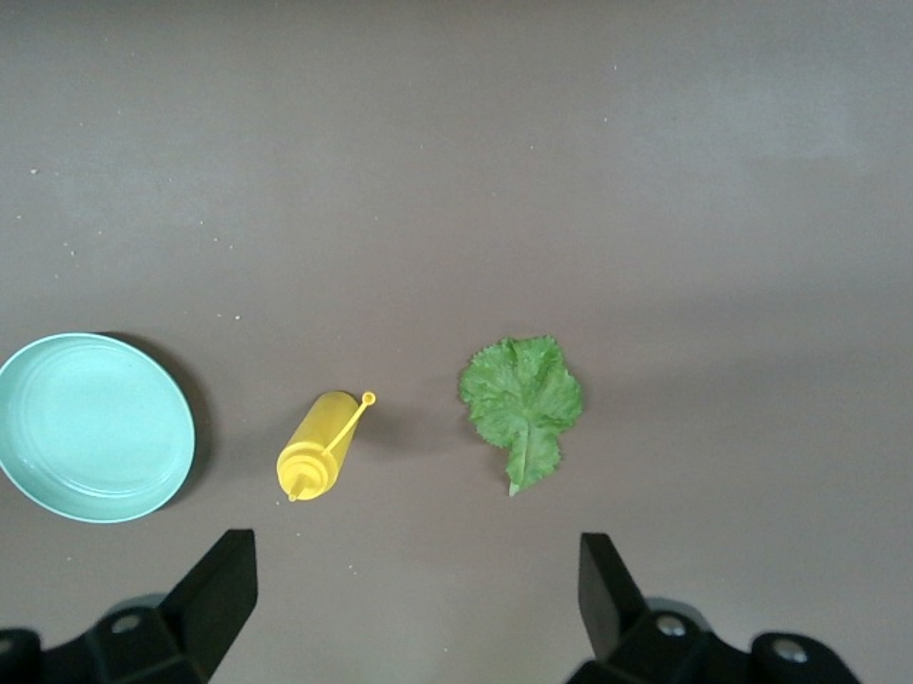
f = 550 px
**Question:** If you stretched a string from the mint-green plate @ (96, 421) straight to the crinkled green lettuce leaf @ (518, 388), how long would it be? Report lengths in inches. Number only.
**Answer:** 17.0

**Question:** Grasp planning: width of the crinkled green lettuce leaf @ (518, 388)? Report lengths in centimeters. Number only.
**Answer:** 11.0

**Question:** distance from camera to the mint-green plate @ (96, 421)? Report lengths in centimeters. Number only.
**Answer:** 55.7

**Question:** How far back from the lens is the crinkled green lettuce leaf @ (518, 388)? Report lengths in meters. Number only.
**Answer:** 0.557

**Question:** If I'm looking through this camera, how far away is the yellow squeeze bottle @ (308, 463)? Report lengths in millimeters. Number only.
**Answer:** 420

